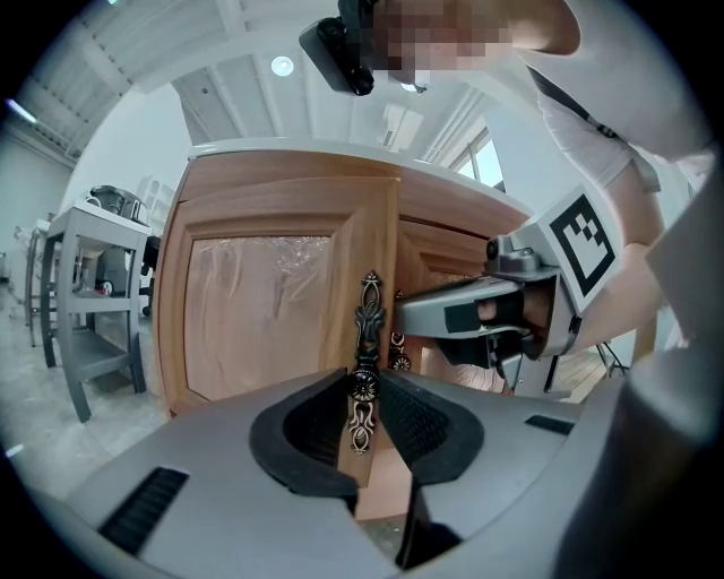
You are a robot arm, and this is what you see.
I'd like the distance from the camera to the point @ (294, 146). Answer in cm. Answer in a sentence. -> The estimated depth of the point @ (294, 146) from the camera is 18.3 cm.
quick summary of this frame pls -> A wrist-level fisheye view shows gripper jaws at the ornate handle of a wooden cabinet door, with a person holding another gripper device on the right.
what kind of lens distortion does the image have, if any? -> strong fisheye, dark corners
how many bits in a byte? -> eight bits
Estimate how far from the lens pixel (322, 154) is. Answer in cm. Tell me briefly. -> Measured from the camera, pixel (322, 154) is 18.6 cm away.
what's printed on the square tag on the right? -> It has a black and white blocky pattern, like a fiducial marker.
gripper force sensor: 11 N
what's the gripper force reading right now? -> The gripper force sensor reads 11 N.
If I drew a straight line from the point @ (294, 146) to pixel (285, 150), how long would it be, in cm? Answer in a sentence. -> The segment joining the point @ (294, 146) and pixel (285, 150) has a length of 1.4 cm.
